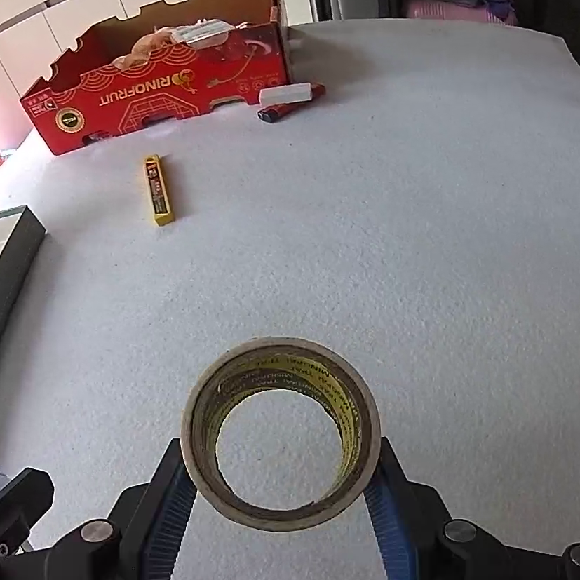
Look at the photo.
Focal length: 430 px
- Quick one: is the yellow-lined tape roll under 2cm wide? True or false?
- false
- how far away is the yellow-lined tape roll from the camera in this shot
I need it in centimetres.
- about 11.1cm
